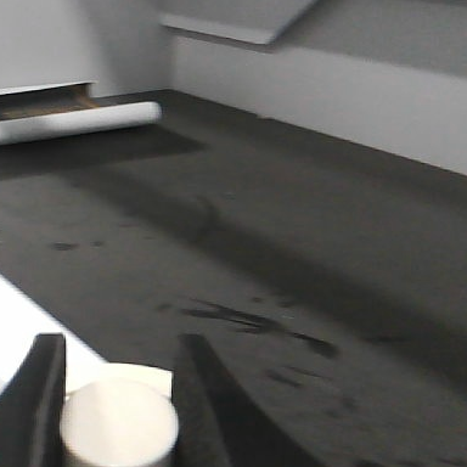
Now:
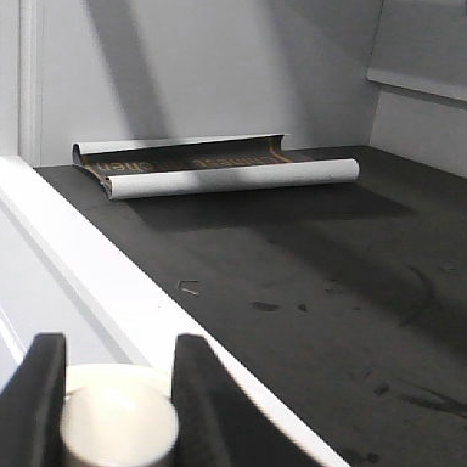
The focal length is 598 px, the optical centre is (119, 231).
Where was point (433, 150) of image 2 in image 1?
[225, 89]
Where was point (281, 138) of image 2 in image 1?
[89, 85]
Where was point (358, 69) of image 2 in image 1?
[152, 15]
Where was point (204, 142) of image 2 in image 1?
[10, 93]
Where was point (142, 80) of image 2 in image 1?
out of view
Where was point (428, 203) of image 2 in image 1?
[219, 138]
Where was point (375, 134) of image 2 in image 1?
[176, 78]
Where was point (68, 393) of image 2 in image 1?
on the gripper
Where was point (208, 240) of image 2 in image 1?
[12, 189]
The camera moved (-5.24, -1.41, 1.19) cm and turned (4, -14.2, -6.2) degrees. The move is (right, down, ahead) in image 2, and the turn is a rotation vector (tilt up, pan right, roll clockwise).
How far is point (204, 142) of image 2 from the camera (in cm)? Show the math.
Same point in image 1: (10, 93)
Lens distortion: small
Corrected for the turn = (10, 93) rotated by (-4, 14.2, 6.2) degrees = (173, 135)
Parallax in x = 173 - 204 = -31 px
Pixels from centre = 173 - 119 = 54 px
Depth = (focal length * move right - pixels from centre * move ahead) / parallax = (598 * (-5.24) - 54 * 1.19) / (-31) = (-3133.52 - 64.26) / (-31) = -3197.78 / (-31) = 103.2 cm
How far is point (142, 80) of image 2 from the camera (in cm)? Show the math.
Same point in image 1: out of view, so can't triangulate
Estimated depth ≈ 96.7 cm
